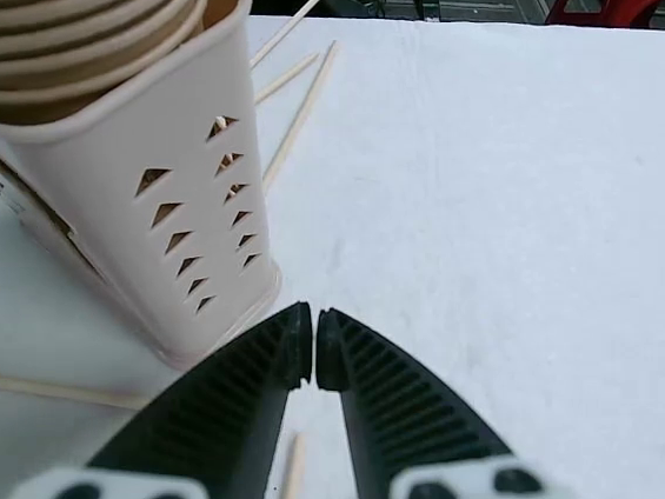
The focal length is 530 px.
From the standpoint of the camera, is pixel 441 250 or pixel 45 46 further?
pixel 441 250

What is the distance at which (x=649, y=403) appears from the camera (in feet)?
0.83

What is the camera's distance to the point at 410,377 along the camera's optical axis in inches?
4.29

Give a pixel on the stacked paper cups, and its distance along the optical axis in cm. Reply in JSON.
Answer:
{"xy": [80, 37], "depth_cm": 10.6}

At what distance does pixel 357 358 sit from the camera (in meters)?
0.12

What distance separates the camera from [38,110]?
0.12 m

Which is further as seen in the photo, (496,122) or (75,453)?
(496,122)

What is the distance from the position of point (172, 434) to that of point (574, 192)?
11.83 inches

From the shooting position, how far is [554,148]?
34.8 centimetres

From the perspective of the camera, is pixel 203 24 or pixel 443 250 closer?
pixel 203 24

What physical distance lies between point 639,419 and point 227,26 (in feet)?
0.80

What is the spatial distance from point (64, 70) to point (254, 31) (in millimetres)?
330

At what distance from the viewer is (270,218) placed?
30.4 cm

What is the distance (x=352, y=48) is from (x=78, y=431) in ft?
1.02

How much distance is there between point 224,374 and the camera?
108mm

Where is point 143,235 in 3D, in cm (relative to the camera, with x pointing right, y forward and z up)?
(-5.8, 16.4, 0.4)

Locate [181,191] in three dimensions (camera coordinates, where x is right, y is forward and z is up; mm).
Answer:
(-46, 163, 18)

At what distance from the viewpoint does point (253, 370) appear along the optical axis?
4.33 inches
